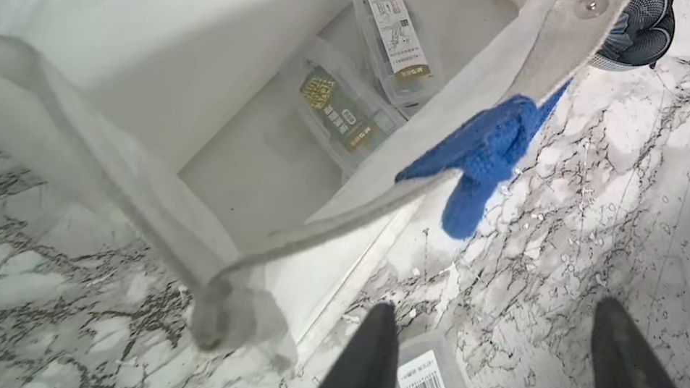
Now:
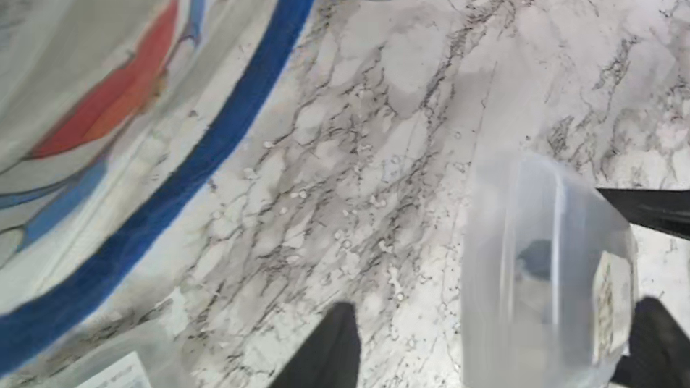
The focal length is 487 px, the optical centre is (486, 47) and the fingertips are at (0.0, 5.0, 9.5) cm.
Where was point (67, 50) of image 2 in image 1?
[542, 52]
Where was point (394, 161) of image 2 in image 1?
[610, 208]
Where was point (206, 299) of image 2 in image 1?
[471, 279]
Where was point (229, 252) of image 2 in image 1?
[488, 248]
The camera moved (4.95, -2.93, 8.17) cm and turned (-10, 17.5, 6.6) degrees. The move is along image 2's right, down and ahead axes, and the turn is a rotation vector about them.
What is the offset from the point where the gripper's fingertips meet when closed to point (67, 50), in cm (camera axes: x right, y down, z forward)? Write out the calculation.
In image 1: (542, 52)
Lens distortion: small
With the camera's turn undone = (542, 52) rotated by (10, -17.5, -6.6) degrees = (387, -33)
Shift in x = 387 - 67 = 320 px
Pixels from centre = 387 - 486 = -99 px
Depth = (focal length * move right - pixels from centre * move ahead) / shift = (487 * 4.95 - (-99) * 8.17) / 320 = (2410.65 - (-808.83)) / 320 = 3219.48 / 320 = 10.1 cm
Right of the camera = (x - centre x) * depth / focal length = (67 - 486) * 10.1 / 487 = -8.7 cm
Down from the camera = (y - centre y) * depth / focal length = (50 - 47) * 10.1 / 487 = 0.1 cm
From the fingertips = (right, down, depth) - fingertips = (-8.7, 0.1, 10.1) - (0.0, 5.0, 9.5) = (-8.7, -4.9, 0.6) cm
If I closed now, would that point be between the fingertips? no
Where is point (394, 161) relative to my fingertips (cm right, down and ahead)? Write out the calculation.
In image 1: (610, 208)
Lens distortion: small
With the camera's turn undone = (610, 208) rotated by (10, -17.5, -6.6) degrees = (468, 108)
Shift in x = 468 - 394 = 74 px
Pixels from centre = 468 - 486 = -18 px
Depth = (focal length * move right - pixels from centre * move ahead) / shift = (487 * 4.95 - (-18) * 8.17) / 74 = (2410.65 - (-147.06)) / 74 = 2557.71 / 74 = 34.6 cm
Right of the camera ≈ -6.6 cm
Down from the camera ≈ 7.6 cm
From the fingertips = (right, down, depth) - fingertips = (-6.6, 7.6, 34.6) - (0.0, 5.0, 9.5) = (-6.6, 2.6, 25.1) cm
If I closed now, would that point be between the fingertips? no
